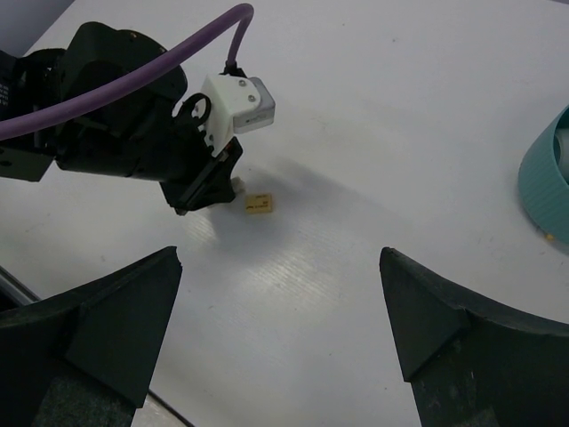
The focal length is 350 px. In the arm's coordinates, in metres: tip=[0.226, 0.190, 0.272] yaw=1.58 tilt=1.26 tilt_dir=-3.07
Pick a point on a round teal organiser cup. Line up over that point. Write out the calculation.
Round teal organiser cup: at (544, 190)
Spot straight below the gripper: (328, 314)
Error right in the picture ≈ 0.216 m
Error up in the picture ≈ 0.105 m
Picture right, in the arm's axes = (cos(yaw), sin(yaw)) = (cos(1.58), sin(1.58)) = (-0.009, 1.000)
Picture up, in the arm's axes = (-sin(yaw), cos(yaw)) = (-1.000, -0.009)
Move = error right × picture right + error up × picture up = 0.216 × (-0.009, 1.000) + 0.105 × (-1.000, -0.009) = (-0.107, 0.215) m
New position = tip + move = (0.226, 0.190) + (-0.107, 0.215) = (0.119, 0.405) m
Length of the move = √((-0.107)² + 0.215²) = 0.240 m
Lined up already (within 0.02 m)? 0.240 ≥ 0.02, so no
